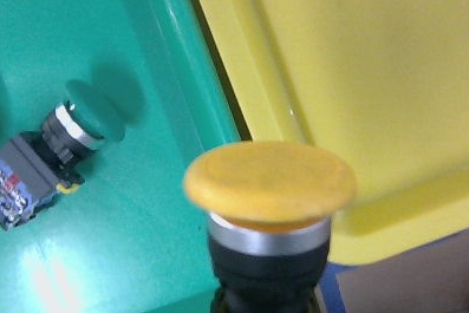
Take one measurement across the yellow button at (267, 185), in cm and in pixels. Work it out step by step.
Real size ≈ 3.9 cm
Edges: (184, 185), (354, 185)
Size in the image = 354 - 184 = 170 px
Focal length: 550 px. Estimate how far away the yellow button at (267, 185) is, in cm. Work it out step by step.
Distance from the camera = focal length × real size / size in the image = 550 × 3.9 / 170 = 12.6 cm
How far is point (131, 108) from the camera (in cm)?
29.3
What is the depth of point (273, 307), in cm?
13.2
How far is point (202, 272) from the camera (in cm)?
30.4
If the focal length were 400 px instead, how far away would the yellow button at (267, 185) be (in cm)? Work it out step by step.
Distance from the camera = focal length × real size / size in the image = 400 × 3.9 / 170 = 9.2 cm
